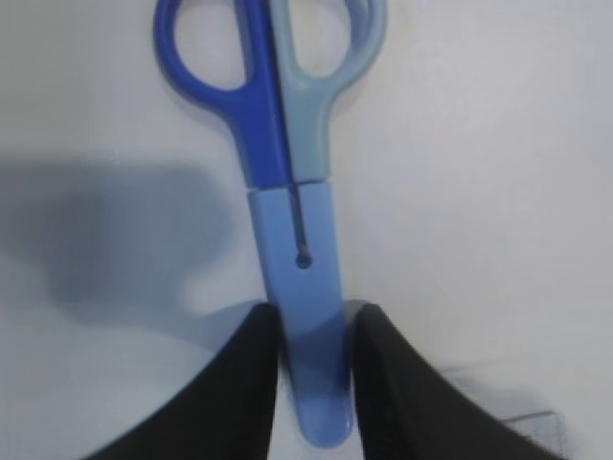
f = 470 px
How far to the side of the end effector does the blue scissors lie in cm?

left: 0.9

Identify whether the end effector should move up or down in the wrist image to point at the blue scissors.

up

